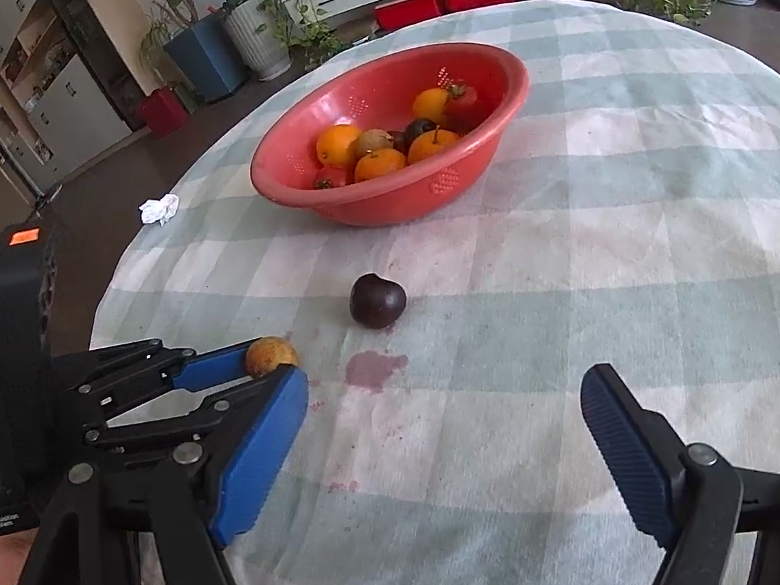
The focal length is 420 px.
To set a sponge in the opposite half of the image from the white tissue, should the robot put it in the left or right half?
right

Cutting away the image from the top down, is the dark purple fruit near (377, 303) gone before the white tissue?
no

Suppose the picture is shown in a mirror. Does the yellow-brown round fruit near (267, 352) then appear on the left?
no

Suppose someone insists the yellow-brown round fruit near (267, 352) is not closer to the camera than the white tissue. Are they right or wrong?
wrong

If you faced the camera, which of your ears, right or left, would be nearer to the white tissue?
right

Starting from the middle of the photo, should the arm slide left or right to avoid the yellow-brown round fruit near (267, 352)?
right

